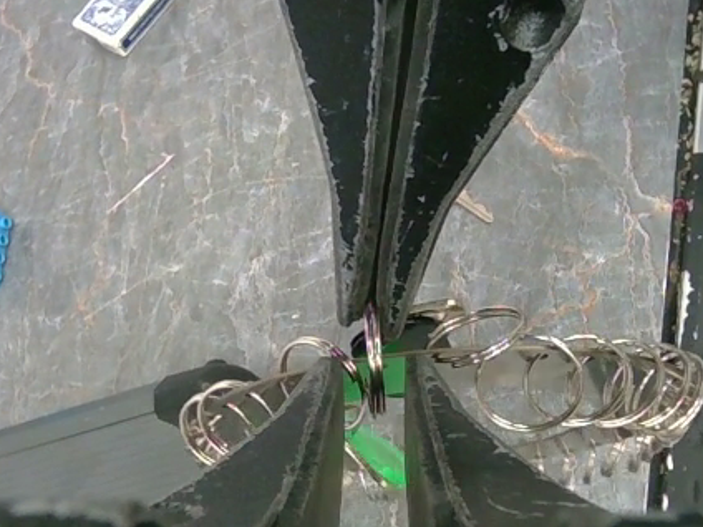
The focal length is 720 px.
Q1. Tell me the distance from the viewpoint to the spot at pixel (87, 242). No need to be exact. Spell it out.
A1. Fifty-six centimetres

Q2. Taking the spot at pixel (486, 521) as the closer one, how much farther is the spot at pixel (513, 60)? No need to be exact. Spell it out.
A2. Two centimetres

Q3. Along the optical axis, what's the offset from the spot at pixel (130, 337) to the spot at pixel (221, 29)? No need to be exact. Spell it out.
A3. Ten centimetres

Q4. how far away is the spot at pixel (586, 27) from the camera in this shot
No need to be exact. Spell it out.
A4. Forty-nine centimetres

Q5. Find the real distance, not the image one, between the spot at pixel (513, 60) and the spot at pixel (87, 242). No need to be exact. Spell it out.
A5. Fifty-two centimetres

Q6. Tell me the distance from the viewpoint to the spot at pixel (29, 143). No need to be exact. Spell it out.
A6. Sixty-four centimetres

